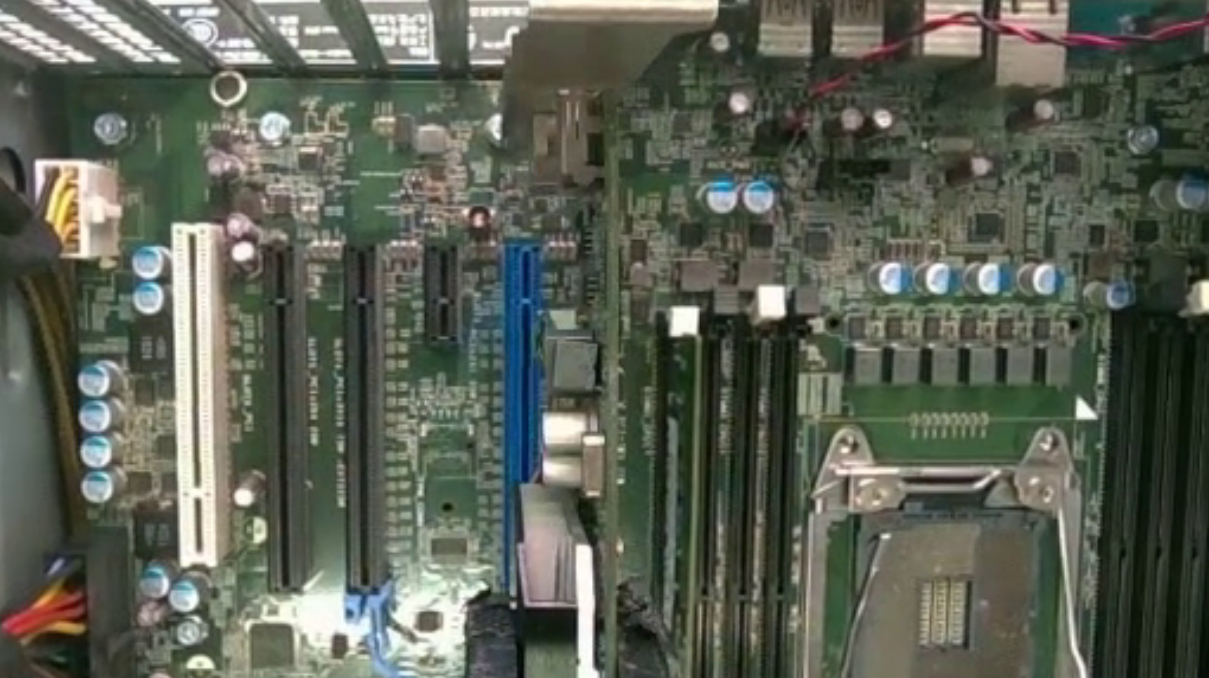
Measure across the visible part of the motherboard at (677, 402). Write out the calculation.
Real span ≈ 27.1 cm
Opposite edges: (85, 387), (1109, 414)
Apparent span = sqrt((1109 - 85)^2 + (414 - 387)^2) = 1024 px
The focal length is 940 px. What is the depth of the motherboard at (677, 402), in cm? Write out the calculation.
Distance = focal length * real span / apparent span = 940 * 27.1 / 1024 = 24.9 cm
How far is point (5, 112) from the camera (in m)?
0.217
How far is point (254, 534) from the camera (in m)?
0.244
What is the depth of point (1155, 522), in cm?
25.1
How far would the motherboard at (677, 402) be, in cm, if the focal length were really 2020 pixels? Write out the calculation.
Distance = focal length * real span / apparent span = 2020 * 27.1 / 1024 = 53.5 cm
